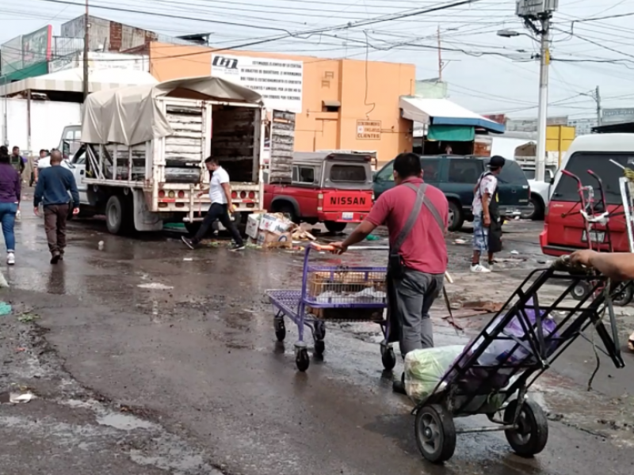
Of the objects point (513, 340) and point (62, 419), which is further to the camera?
point (62, 419)

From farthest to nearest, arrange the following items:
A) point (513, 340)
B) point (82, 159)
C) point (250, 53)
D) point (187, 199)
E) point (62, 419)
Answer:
point (250, 53), point (82, 159), point (187, 199), point (62, 419), point (513, 340)

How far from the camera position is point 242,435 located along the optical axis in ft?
15.9

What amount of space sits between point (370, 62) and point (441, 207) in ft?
91.9

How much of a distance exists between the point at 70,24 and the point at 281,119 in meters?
40.5

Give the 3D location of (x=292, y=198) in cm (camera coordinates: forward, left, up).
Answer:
(1744, 57, 90)

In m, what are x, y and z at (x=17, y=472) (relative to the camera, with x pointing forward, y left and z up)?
(4.18, 1.65, -1.29)

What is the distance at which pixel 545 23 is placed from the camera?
2631 centimetres

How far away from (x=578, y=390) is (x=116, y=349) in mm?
4020

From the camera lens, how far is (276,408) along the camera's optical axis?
17.7 feet

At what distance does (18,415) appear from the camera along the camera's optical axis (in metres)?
5.11

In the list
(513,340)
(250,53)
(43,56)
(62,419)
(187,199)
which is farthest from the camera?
(43,56)

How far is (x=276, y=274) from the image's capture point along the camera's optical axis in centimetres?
1169

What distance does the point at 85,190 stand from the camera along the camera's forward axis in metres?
17.8

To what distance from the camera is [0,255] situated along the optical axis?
12.6 m

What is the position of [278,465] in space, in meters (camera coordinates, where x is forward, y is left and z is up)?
(4.37, 0.22, -1.32)

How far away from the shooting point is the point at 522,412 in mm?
4652

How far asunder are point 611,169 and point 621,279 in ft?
25.6

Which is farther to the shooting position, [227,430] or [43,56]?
[43,56]

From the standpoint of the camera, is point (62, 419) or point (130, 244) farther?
point (130, 244)

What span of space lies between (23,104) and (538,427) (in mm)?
34103

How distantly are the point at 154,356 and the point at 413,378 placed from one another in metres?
2.80

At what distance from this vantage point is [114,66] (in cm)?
3609
